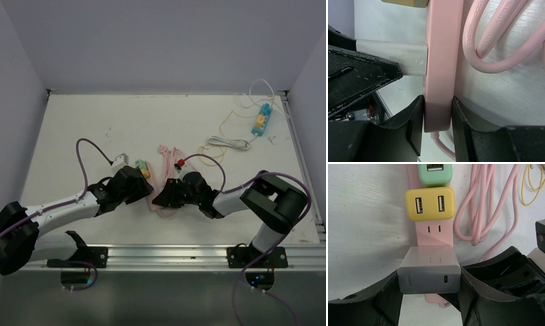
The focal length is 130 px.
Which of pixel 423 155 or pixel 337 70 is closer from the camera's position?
pixel 337 70

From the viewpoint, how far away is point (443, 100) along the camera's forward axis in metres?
0.126

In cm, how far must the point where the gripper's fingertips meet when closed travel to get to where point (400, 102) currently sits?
13.9

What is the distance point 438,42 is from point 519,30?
62mm

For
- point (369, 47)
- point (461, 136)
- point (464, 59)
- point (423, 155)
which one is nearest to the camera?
point (461, 136)

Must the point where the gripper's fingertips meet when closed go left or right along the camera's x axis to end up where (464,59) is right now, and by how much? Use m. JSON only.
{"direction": "right", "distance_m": 0.028}

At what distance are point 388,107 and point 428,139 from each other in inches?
6.28

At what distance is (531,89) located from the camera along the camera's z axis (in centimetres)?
9.7

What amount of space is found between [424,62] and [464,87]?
53 mm

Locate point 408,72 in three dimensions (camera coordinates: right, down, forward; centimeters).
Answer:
(-2.7, -0.9, 11.8)

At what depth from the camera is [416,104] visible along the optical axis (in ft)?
0.371

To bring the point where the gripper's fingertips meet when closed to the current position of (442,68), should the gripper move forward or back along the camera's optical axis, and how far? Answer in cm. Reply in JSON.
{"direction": "back", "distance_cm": 3.2}

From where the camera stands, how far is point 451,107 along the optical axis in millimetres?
131

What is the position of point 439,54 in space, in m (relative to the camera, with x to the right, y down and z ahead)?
(0.000, -0.024, 0.114)

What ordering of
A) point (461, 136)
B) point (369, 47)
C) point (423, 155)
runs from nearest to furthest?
point (461, 136)
point (369, 47)
point (423, 155)

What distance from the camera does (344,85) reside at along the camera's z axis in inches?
3.92

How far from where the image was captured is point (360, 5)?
0.420 m

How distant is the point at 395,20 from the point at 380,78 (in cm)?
18.5

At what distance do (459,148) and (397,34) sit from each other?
224 millimetres

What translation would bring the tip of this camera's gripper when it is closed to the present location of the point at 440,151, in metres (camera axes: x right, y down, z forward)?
(0.003, 0.078, 0.036)

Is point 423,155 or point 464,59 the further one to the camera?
point 423,155

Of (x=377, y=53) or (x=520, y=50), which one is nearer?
(x=520, y=50)

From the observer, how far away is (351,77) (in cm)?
10.0

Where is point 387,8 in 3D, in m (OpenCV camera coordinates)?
(-0.104, -0.151, 0.267)

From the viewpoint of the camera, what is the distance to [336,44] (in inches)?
5.56

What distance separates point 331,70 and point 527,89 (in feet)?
0.473

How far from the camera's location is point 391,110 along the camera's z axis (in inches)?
12.23
